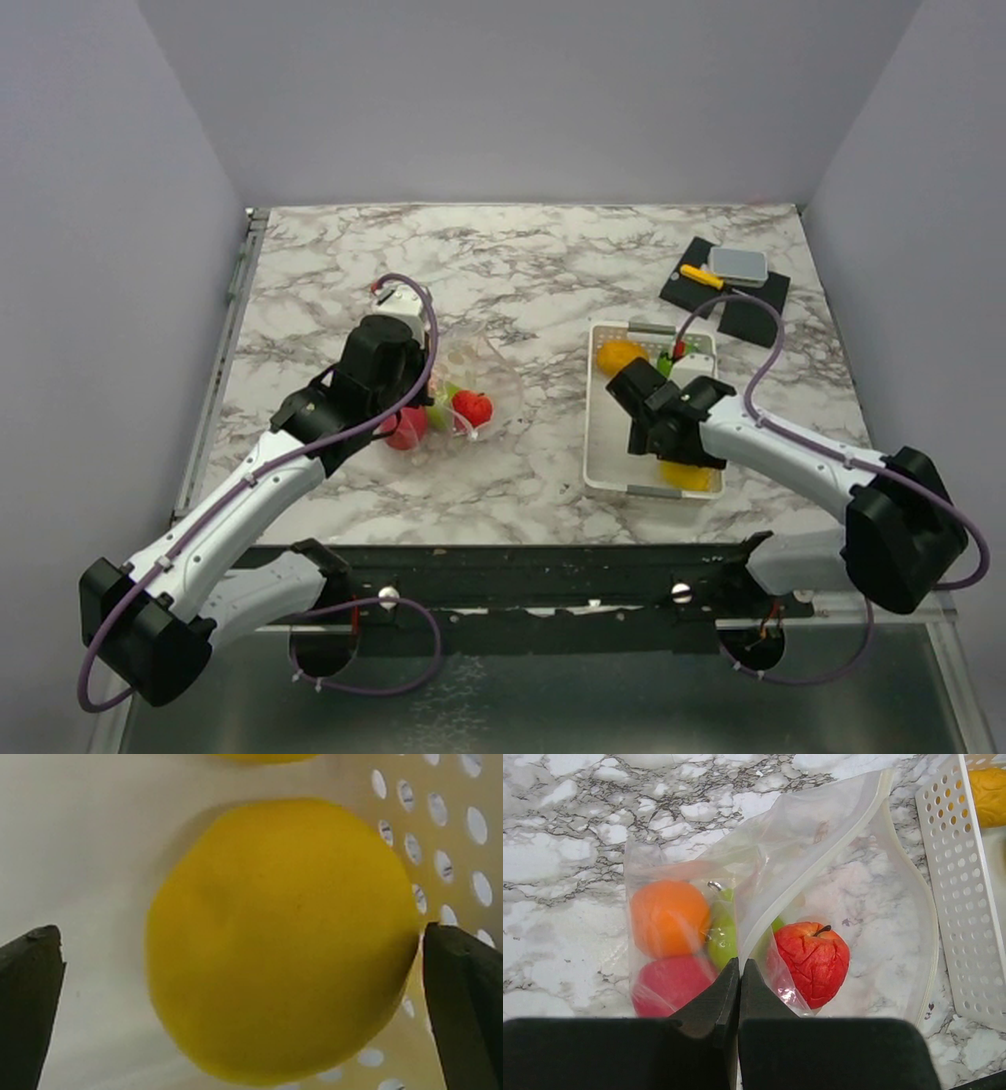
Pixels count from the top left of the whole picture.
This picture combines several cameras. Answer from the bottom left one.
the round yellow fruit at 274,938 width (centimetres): 7.1
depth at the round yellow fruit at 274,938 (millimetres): 141
